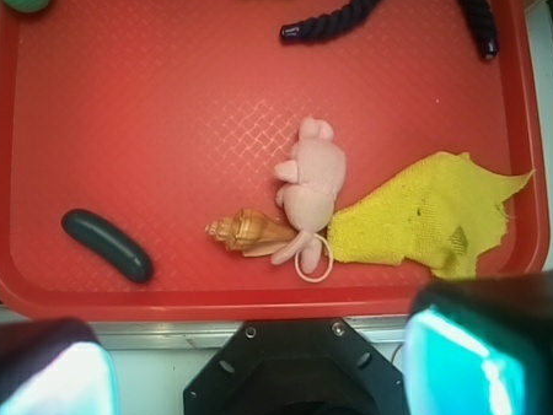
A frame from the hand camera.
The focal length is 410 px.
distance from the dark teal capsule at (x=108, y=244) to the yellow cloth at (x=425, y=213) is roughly 22.0cm
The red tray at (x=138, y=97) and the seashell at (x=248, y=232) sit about 13.4cm from each other.
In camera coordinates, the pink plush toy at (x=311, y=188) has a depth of 26.6cm.
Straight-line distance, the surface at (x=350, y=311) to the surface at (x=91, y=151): 21.8cm.
